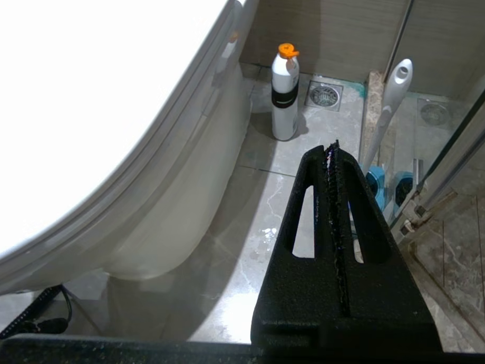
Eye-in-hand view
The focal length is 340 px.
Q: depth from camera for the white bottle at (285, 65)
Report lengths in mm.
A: about 699 millimeters
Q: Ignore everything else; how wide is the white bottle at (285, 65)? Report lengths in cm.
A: about 5.9 centimeters
